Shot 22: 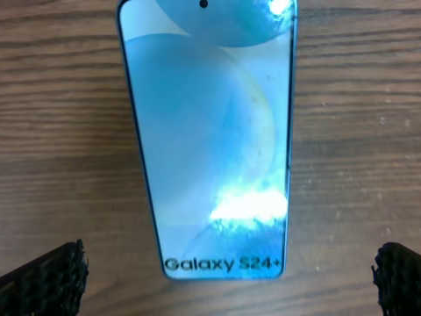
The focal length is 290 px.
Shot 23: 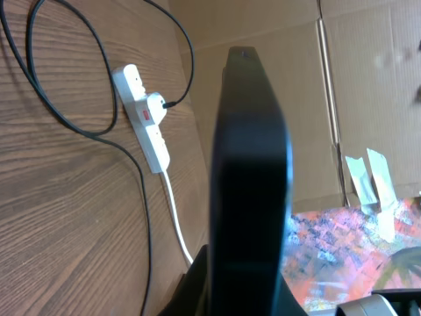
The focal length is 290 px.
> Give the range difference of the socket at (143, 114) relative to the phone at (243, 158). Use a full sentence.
The depth of the socket at (143, 114) exceeds that of the phone at (243, 158) by 44.9 centimetres.
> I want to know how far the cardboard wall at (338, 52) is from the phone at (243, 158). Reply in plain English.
Straight-line distance, the cardboard wall at (338, 52) to the phone at (243, 158): 94.4 centimetres.
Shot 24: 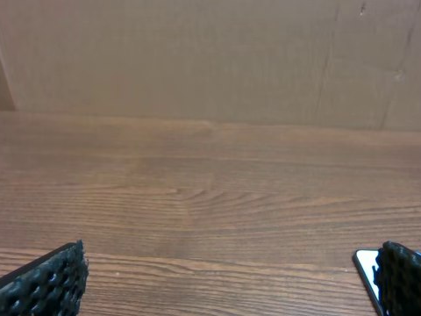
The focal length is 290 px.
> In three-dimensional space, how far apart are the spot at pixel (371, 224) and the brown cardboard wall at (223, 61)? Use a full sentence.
In the real scene, the spot at pixel (371, 224) and the brown cardboard wall at (223, 61) are separated by 39.5 centimetres, point to point.
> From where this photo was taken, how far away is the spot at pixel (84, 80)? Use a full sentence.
The scene depth at the spot at pixel (84, 80) is 60.9 centimetres.
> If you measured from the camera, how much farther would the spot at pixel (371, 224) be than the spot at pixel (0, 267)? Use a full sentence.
How much farther the spot at pixel (371, 224) is than the spot at pixel (0, 267) from the camera: 4.9 centimetres.
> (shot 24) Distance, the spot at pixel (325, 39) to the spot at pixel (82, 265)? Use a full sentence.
The segment joining the spot at pixel (325, 39) and the spot at pixel (82, 265) has a length of 57.1 centimetres.
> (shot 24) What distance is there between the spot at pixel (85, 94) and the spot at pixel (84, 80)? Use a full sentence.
The actual distance between the spot at pixel (85, 94) and the spot at pixel (84, 80) is close to 3.1 centimetres.
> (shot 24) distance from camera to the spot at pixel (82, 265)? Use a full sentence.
Looking through the camera, the spot at pixel (82, 265) is about 9.3 centimetres away.
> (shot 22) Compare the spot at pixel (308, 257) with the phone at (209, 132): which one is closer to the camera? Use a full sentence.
In the comparison between the spot at pixel (308, 257) and the phone at (209, 132), the closer to the camera is the phone at (209, 132).
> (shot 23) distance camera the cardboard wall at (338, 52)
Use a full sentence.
The cardboard wall at (338, 52) is at a depth of 84.7 centimetres.
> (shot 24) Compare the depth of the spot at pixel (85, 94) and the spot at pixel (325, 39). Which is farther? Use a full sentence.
Of the spot at pixel (85, 94) and the spot at pixel (325, 39), the more distant from the viewpoint is the spot at pixel (85, 94).
